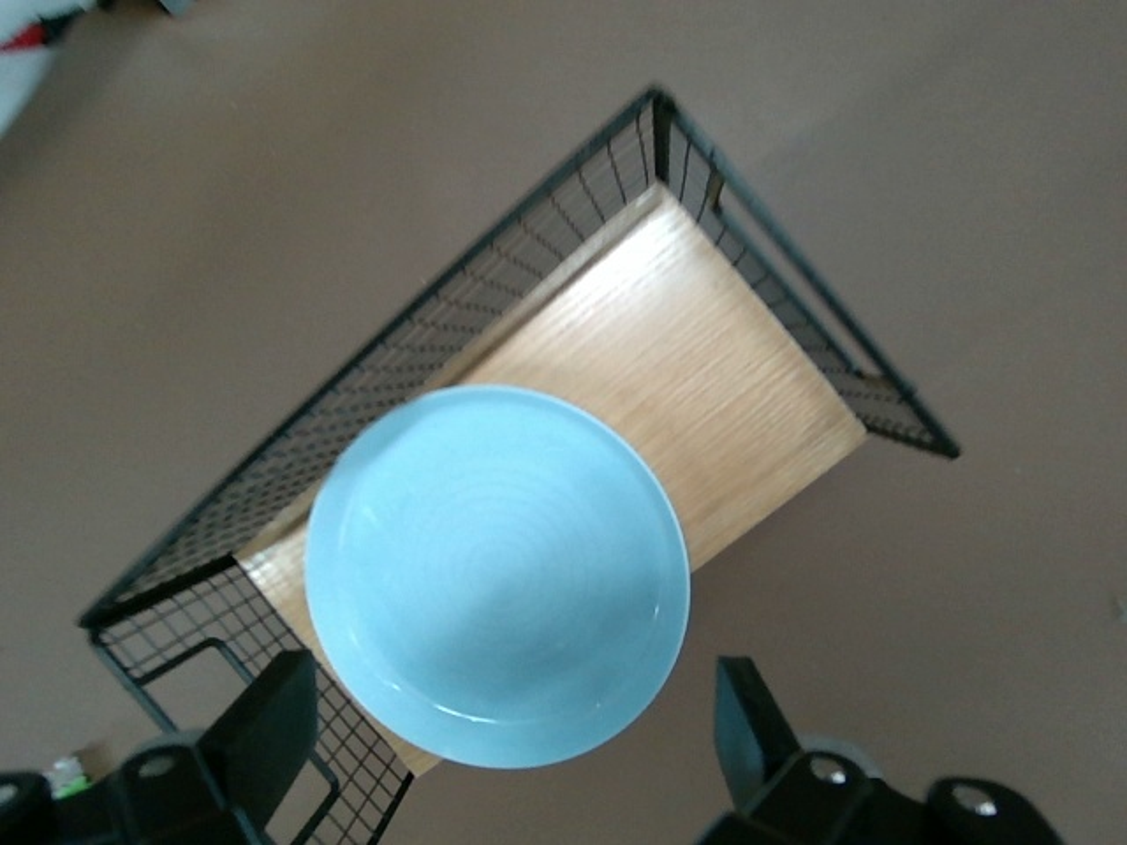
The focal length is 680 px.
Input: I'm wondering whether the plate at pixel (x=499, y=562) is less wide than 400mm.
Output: yes
